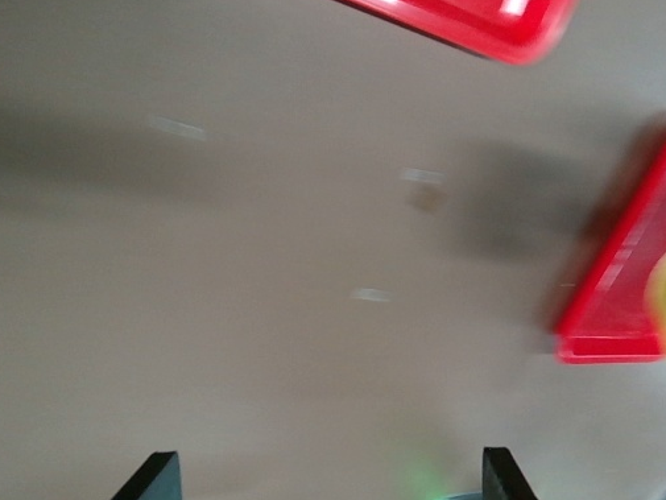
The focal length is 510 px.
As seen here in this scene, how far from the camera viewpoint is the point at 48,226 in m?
0.382

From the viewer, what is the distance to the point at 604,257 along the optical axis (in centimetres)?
60.5

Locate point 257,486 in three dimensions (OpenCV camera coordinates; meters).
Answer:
(-0.091, 0.287, 0.616)

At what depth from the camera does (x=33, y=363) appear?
434 millimetres

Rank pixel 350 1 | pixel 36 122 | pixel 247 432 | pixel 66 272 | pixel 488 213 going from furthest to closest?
pixel 247 432 > pixel 488 213 > pixel 66 272 > pixel 350 1 > pixel 36 122

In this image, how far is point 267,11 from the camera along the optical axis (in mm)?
355

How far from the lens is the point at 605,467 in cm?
96.5

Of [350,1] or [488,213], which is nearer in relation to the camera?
[350,1]

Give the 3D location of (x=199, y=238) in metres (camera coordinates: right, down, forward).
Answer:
(-0.108, -0.009, 0.425)

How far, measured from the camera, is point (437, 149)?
45.5 cm

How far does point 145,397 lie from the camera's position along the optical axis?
1.608 feet

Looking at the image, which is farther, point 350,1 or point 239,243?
point 239,243

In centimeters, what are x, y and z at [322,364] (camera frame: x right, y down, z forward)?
(-1.1, 12.3, 54.7)

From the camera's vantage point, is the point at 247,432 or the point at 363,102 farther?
the point at 247,432

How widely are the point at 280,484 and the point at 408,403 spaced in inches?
7.42

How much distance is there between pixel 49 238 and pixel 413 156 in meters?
0.295

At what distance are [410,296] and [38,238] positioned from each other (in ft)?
1.110

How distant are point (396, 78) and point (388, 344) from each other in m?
0.288

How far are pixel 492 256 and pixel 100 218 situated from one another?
382 millimetres

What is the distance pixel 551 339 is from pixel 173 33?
57.9 cm

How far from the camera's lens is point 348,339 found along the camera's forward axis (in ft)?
1.775

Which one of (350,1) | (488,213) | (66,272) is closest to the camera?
(350,1)

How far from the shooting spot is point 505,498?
0.118m
